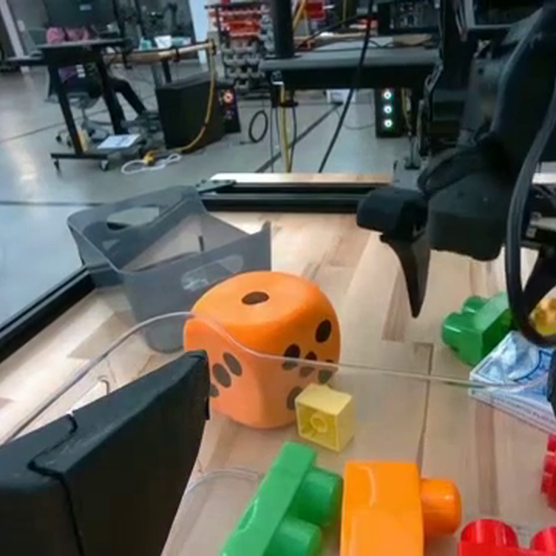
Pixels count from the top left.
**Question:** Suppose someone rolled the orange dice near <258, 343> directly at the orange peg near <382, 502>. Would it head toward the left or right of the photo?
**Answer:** right

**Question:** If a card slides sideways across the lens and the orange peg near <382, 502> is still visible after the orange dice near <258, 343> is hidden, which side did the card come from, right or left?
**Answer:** left

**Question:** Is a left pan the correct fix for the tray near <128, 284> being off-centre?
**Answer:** yes

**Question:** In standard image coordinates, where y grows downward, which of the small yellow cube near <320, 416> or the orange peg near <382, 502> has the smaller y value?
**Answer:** the small yellow cube

